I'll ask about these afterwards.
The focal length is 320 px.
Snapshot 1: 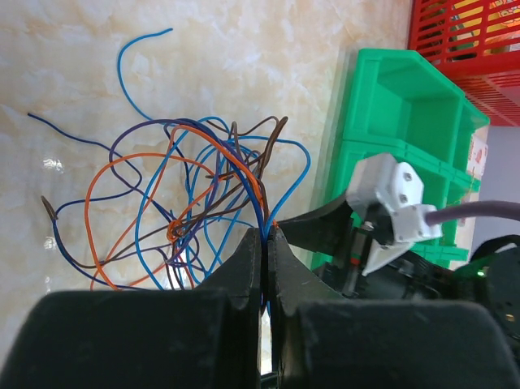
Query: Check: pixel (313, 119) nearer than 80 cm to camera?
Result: Yep
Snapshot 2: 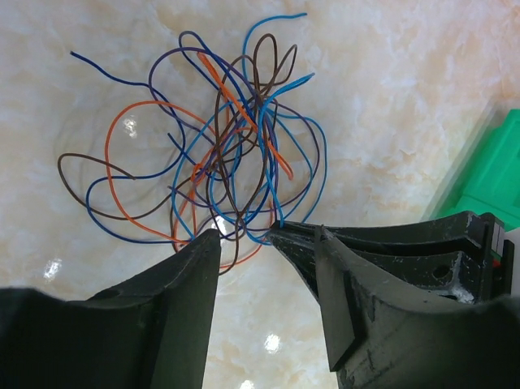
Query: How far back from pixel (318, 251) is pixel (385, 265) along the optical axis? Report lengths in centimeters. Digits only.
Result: 3.7
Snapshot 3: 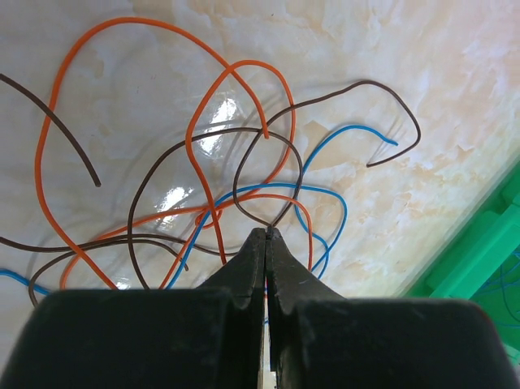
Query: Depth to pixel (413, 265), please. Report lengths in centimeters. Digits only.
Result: 31.5
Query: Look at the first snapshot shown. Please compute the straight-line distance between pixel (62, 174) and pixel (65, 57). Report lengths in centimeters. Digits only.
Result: 8.9
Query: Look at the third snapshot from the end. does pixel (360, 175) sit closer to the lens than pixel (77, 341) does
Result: Nope
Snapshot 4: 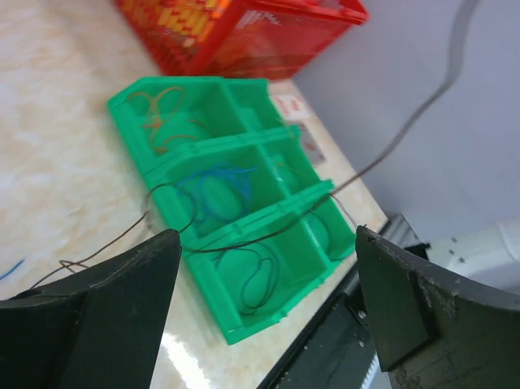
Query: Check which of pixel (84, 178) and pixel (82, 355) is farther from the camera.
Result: pixel (84, 178)
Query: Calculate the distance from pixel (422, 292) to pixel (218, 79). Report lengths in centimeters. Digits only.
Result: 49.7
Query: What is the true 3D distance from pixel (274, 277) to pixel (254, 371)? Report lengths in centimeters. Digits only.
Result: 13.7
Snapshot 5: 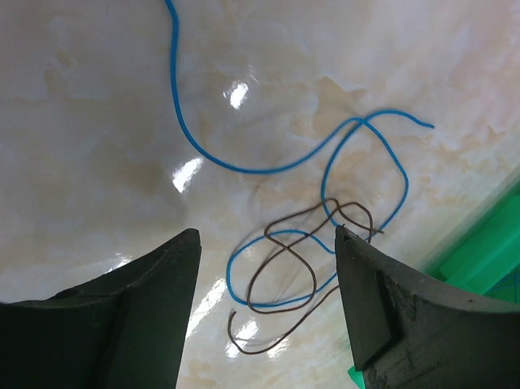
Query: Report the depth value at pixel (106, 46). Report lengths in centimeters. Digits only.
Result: 10.4
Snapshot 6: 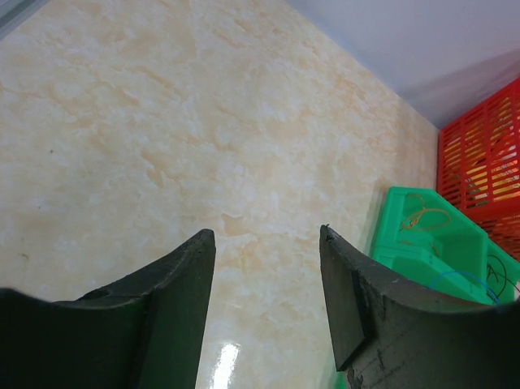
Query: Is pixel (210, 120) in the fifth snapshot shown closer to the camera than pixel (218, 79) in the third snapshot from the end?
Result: Yep
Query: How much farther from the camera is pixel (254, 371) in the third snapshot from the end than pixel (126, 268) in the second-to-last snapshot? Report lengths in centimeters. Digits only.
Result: 32.0
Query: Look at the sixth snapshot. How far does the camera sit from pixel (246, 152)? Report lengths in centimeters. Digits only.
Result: 45.3
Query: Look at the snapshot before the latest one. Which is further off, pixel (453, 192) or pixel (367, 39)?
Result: pixel (453, 192)
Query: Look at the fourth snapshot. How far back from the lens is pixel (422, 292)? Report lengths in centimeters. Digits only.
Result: 8.3
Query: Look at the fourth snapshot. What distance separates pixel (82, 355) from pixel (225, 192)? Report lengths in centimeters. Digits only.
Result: 44.9
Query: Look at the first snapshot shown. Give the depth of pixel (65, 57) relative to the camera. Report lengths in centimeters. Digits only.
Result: 23.7
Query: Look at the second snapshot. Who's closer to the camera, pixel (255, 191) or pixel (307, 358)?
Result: pixel (255, 191)
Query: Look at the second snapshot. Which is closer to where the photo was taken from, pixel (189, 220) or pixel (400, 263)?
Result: pixel (400, 263)
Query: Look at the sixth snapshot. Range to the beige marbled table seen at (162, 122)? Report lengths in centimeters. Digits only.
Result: 40.4
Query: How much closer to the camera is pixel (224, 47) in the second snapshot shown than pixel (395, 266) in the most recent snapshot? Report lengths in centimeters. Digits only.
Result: 24.9
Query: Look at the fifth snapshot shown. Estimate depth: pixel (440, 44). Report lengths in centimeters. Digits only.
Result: 16.2
